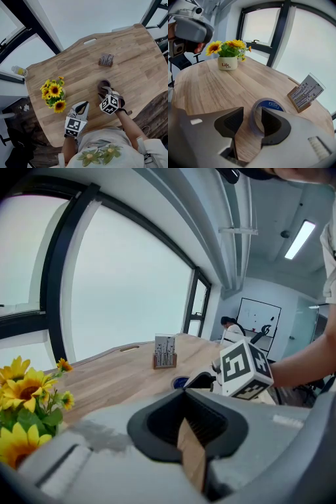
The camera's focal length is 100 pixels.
Operator: How far into the scene is the tape at (180, 382), counting from the camera? Answer in m.
Robot: 0.29
Operator: For this image, determine the depth of the spot at pixel (253, 313). Answer in m.
Robot: 1.87
Operator: Check: the spot at pixel (204, 300) nearer than 4 m to camera? Yes or no?
Robot: yes
